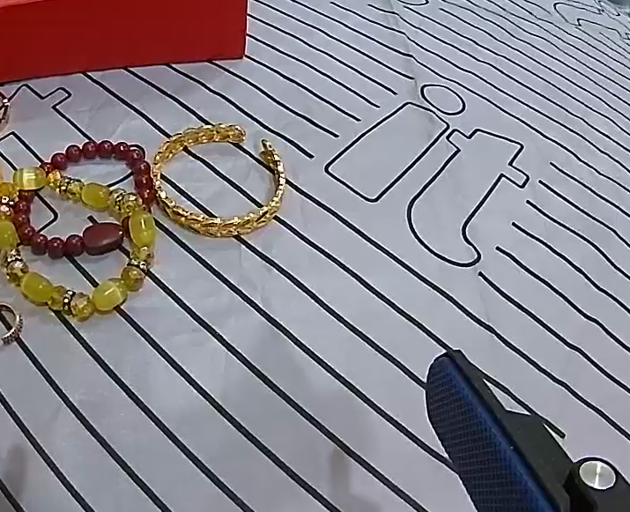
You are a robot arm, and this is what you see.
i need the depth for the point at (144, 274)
Around 20.2 cm.

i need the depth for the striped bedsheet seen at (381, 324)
Around 20.5 cm.

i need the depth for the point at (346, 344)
Around 19.8 cm.

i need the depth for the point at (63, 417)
Around 16.4 cm.

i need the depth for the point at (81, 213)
Around 21.5 cm.

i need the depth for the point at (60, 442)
Around 15.9 cm.

